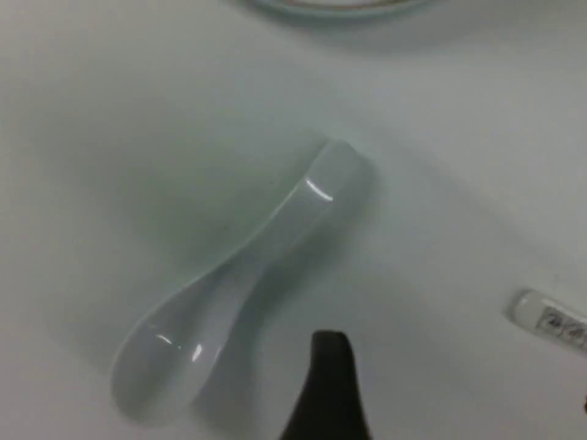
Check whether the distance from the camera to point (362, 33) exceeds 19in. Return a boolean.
false
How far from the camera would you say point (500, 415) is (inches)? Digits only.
10.0
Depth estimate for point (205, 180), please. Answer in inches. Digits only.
9.7
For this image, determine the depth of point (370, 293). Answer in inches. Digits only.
9.9
